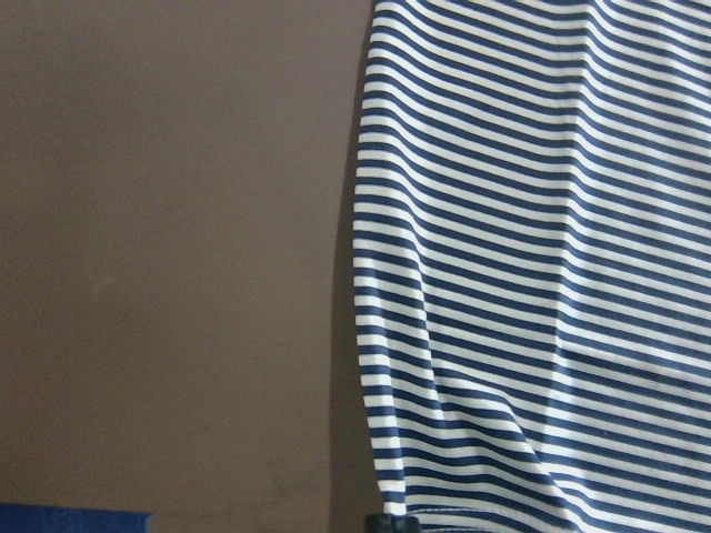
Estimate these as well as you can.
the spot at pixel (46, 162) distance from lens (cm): 18
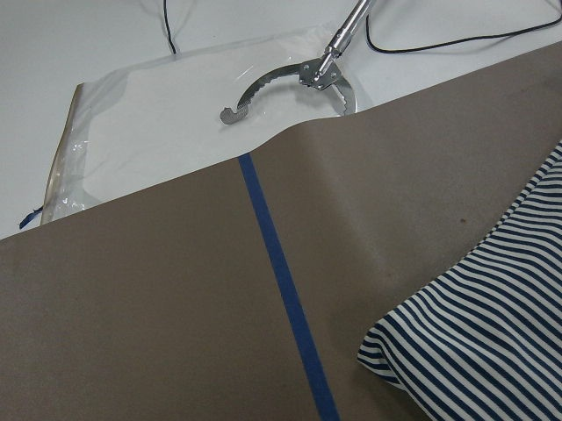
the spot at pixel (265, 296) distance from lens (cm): 26
